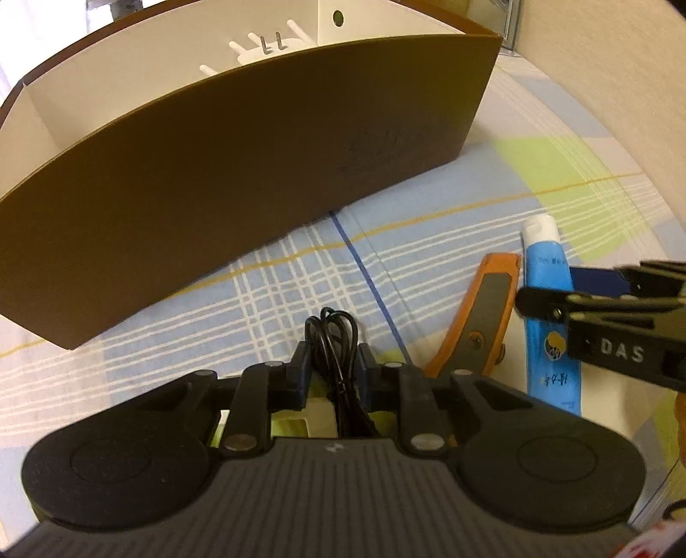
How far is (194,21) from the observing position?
0.225m

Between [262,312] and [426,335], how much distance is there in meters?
0.096

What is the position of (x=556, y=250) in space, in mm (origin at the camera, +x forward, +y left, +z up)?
(177, -149, 15)

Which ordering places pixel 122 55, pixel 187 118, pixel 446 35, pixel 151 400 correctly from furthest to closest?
pixel 122 55 > pixel 446 35 > pixel 187 118 > pixel 151 400

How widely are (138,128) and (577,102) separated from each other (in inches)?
22.49

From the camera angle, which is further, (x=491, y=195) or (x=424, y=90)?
(x=491, y=195)

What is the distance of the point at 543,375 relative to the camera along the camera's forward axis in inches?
6.17

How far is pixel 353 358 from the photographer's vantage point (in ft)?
0.487

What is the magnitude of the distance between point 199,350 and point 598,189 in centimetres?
39.7

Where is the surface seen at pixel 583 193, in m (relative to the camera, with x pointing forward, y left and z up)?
(0.244, -0.252, 0.081)

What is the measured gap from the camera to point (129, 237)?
0.417ft

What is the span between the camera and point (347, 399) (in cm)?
13.4

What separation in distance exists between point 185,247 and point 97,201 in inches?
2.40

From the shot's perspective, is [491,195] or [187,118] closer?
[187,118]

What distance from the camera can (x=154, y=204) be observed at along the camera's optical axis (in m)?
0.123

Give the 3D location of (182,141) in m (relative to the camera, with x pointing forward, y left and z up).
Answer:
(0.107, 0.060, 0.051)

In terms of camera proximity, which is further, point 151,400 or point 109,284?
point 109,284

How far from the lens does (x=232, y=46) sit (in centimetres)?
27.3

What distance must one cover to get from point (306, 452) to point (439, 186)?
8.71 inches

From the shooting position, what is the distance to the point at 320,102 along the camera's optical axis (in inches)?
5.12

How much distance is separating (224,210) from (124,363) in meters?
0.112

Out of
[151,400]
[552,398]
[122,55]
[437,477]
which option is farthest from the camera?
[122,55]

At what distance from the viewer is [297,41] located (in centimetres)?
21.4
